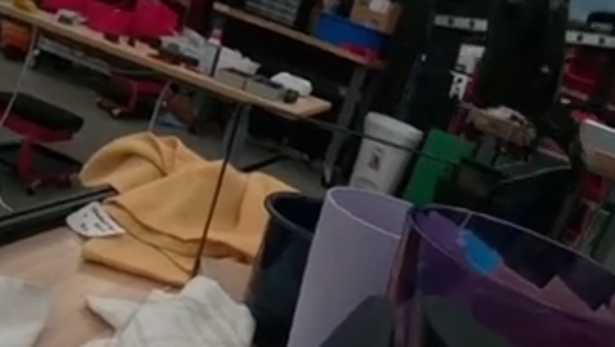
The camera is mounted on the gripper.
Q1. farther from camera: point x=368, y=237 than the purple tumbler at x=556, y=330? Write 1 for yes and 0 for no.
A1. 1

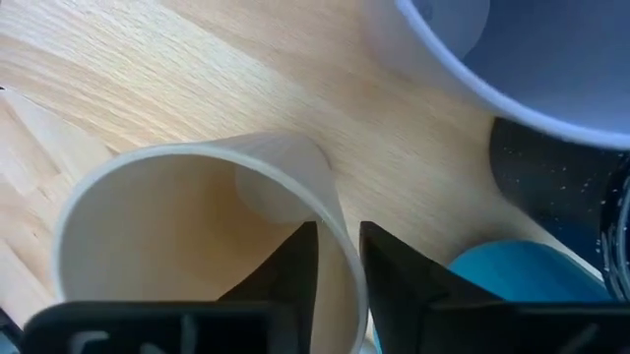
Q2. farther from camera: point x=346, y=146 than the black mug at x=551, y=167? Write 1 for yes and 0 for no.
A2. 1

